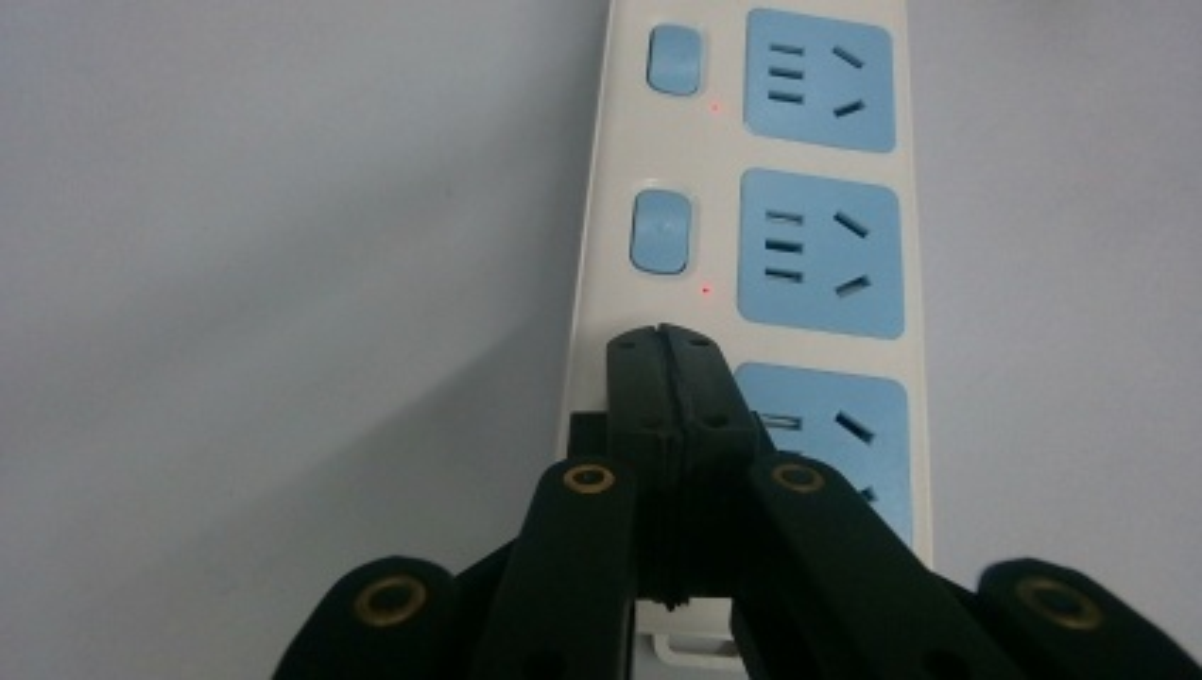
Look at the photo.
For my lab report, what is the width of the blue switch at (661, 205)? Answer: 11 mm
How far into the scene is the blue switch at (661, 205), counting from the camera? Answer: 124 mm
